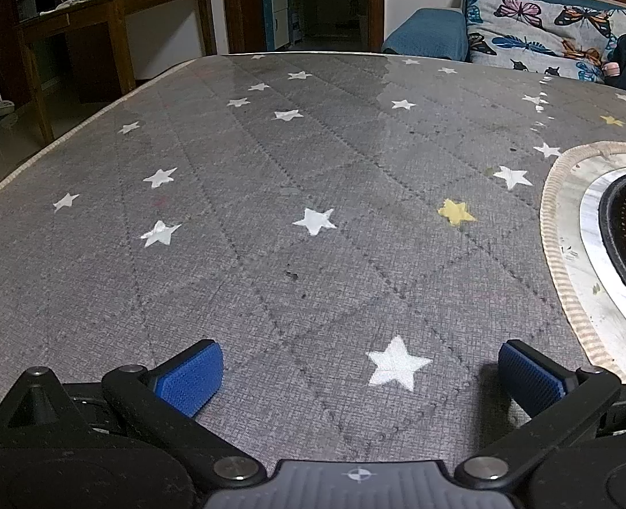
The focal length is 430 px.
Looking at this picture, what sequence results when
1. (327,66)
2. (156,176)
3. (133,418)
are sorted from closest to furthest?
(133,418), (156,176), (327,66)

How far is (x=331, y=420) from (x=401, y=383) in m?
0.028

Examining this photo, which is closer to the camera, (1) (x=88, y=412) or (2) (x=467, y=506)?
(2) (x=467, y=506)

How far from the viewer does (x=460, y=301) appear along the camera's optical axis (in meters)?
0.166

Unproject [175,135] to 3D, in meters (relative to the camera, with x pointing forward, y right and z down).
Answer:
(0.320, -0.112, -0.093)

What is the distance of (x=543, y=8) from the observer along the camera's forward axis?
49.07 inches

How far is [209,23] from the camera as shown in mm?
1956

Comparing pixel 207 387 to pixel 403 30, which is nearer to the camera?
pixel 207 387

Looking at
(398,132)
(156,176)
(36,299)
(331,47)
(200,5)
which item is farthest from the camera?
(331,47)

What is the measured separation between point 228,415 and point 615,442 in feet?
0.377

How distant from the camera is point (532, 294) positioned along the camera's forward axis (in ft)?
0.542

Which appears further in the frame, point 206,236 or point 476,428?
point 206,236

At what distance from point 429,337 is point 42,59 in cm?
389.8

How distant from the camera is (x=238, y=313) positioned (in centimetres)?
17.1

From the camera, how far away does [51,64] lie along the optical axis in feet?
9.528

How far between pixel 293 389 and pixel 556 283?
12.4 centimetres

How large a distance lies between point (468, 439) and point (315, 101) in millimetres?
303

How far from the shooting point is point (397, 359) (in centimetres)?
14.7

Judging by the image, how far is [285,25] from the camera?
9.198 feet

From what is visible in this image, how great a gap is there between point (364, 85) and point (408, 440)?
1.109 ft

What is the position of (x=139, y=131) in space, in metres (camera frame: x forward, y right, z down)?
(0.337, -0.152, -0.103)

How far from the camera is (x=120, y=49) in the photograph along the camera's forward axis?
140.0 cm

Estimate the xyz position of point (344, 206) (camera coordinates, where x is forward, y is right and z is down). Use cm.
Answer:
(22.4, 1.6, -2.5)
